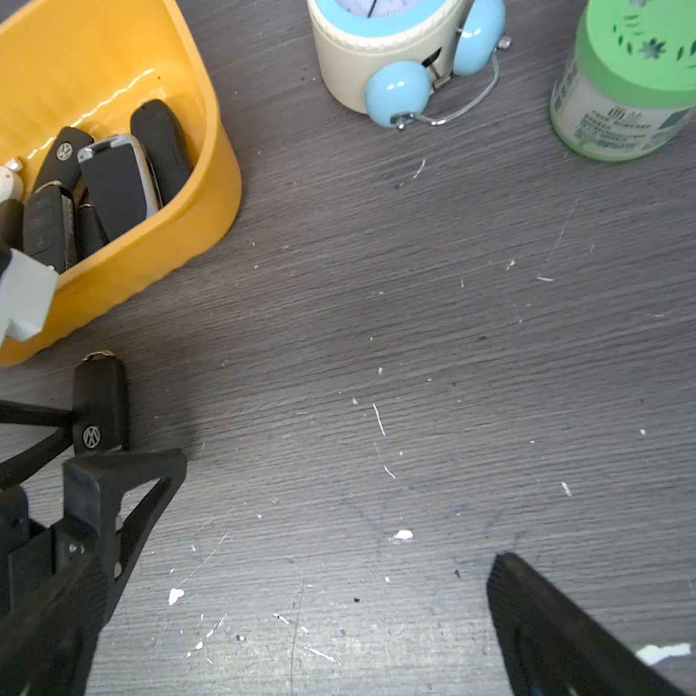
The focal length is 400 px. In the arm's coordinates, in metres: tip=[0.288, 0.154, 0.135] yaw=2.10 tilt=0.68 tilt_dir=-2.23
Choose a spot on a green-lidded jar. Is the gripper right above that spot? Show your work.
Green-lidded jar: pixel (664, 47)
Going straight down, the gripper lands at: (378, 485)
Gap right in the picture ≈ 0.123 m
Gap up in the picture ≈ 0.170 m
Picture right, in the arm's axes = (cos(yaw), sin(yaw)) = (cos(2.10), sin(2.10)) = (-0.505, 0.863)
Picture up, in the arm's axes = (-sin(yaw), cos(yaw)) = (-0.863, -0.505)
Move = gap right × picture right + gap up × picture up = 0.123 × (-0.505, 0.863) + 0.170 × (-0.863, -0.505) = (-0.209, 0.020) m
Target = tip + move = (0.288, 0.154) + (-0.209, 0.020) = (0.079, 0.174) m
Distance to move = √((-0.209)² + 0.020²) = 0.210 m
Lined up (within 0.02 m)? 0.210 ≥ 0.02, so no
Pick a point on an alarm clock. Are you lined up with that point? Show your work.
Alarm clock: pixel (394, 40)
Going straight down, the gripper lands at: (378, 485)
Gap right in the picture ≈ 0.018 m
Gap up in the picture ≈ 0.198 m
Picture right, in the arm's axes = (cos(yaw), sin(yaw)) = (cos(2.10), sin(2.10)) = (-0.505, 0.863)
Picture up, in the arm's axes = (-sin(yaw), cos(yaw)) = (-0.863, -0.505)
Move = gap right × picture right + gap up × picture up = 0.018 × (-0.505, 0.863) + 0.198 × (-0.863, -0.505) = (-0.180, -0.084) m
Target = tip + move = (0.288, 0.154) + (-0.180, -0.084) = (0.108, 0.070) m
Distance to move = √((-0.180)² + (-0.084)²) = 0.199 m
Lined up (within 0.02 m)? 0.199 ≥ 0.02, so no
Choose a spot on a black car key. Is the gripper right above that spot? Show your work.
Black car key: pixel (155, 126)
Going straight down, the gripper lands at: (378, 485)
Gap right in the picture ≈ -0.130 m
Gap up in the picture ≈ 0.200 m
Picture right, in the arm's axes = (cos(yaw), sin(yaw)) = (cos(2.10), sin(2.10)) = (-0.505, 0.863)
Picture up, in the arm's axes = (-sin(yaw), cos(yaw)) = (-0.863, -0.505)
Move = gap right × picture right + gap up × picture up = -0.130 × (-0.505, 0.863) + 0.200 × (-0.863, -0.505) = (-0.107, -0.213) m
Target = tip + move = (0.288, 0.154) + (-0.107, -0.213) = (0.181, -0.059) m
Distance to move = √((-0.107)² + (-0.213)²) = 0.238 m
Lined up (within 0.02 m)? 0.238 ≥ 0.02, so no
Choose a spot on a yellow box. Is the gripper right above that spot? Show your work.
Yellow box: pixel (92, 53)
Going straight down, the gripper lands at: (378, 485)
Gap right in the picture ≈ -0.165 m
Gap up in the picture ≈ 0.241 m
Picture right, in the arm's axes = (cos(yaw), sin(yaw)) = (cos(2.10), sin(2.10)) = (-0.505, 0.863)
Picture up, in the arm's axes = (-sin(yaw), cos(yaw)) = (-0.863, -0.505)
Move = gap right × picture right + gap up × picture up = -0.165 × (-0.505, 0.863) + 0.241 × (-0.863, -0.505) = (-0.125, -0.264) m
Target = tip + move = (0.288, 0.154) + (-0.125, -0.264) = (0.163, -0.110) m
Distance to move = √((-0.125)² + (-0.264)²) = 0.292 m
Lined up (within 0.02 m)? 0.292 ≥ 0.02, so no
